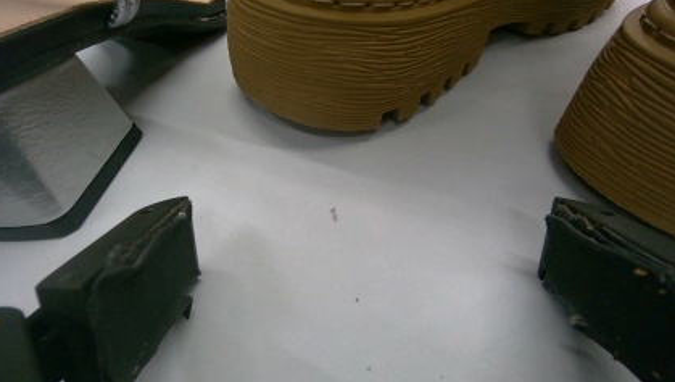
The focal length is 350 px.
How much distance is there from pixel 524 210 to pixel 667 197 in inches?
1.35

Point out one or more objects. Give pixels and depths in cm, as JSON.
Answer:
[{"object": "tan boot", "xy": [398, 52], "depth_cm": 11.1}]

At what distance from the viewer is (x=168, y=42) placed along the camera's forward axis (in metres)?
0.185

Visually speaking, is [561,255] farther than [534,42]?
No

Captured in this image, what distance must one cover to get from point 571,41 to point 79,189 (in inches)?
9.36

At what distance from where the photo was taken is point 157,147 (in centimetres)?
13.0

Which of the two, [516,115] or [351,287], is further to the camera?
[516,115]

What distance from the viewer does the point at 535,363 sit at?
0.267 ft

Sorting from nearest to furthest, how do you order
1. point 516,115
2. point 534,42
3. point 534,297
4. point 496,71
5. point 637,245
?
point 637,245, point 534,297, point 516,115, point 496,71, point 534,42

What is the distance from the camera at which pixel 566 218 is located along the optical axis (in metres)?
0.078

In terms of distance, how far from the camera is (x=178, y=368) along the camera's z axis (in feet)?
0.262

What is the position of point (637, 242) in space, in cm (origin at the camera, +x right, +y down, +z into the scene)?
(5.6, 1.0, 6.5)

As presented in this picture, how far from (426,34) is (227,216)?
86 millimetres

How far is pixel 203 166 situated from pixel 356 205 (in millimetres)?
56

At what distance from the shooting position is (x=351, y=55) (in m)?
0.108

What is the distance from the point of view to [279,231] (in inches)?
4.16

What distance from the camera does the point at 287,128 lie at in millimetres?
138

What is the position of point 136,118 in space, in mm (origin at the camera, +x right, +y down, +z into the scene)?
(-82, -30, 142)
